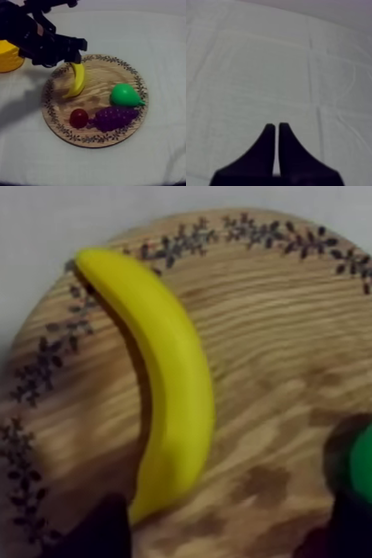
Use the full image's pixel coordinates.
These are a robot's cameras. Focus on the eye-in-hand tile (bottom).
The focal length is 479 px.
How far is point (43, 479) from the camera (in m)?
0.256
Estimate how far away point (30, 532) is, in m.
0.252
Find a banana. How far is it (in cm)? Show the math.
Location: (173, 395)
Edge pixels: (129, 258), (180, 499)
Span in the image = sqrt((180 - 129)^2 + (499 - 258)^2) = 246 px
True span ≈ 13.5 cm
Distance = focal length * true span / span in the image = 479 * 13.5 / 246 = 26.3 cm
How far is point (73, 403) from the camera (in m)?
0.261
